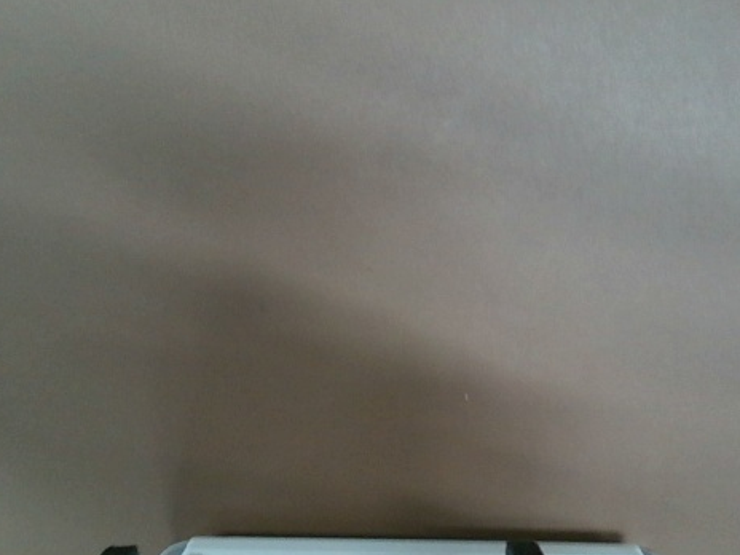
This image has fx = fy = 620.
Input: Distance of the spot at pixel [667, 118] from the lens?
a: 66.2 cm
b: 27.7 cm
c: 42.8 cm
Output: b
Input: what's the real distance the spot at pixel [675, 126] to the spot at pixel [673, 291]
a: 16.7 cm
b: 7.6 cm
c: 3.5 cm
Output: b
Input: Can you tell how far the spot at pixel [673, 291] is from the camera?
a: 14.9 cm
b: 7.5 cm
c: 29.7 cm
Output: c
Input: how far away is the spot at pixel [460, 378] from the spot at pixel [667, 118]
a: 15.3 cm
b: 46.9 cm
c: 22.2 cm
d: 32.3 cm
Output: a
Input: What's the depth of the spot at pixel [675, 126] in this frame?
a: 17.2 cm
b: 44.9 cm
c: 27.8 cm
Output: c
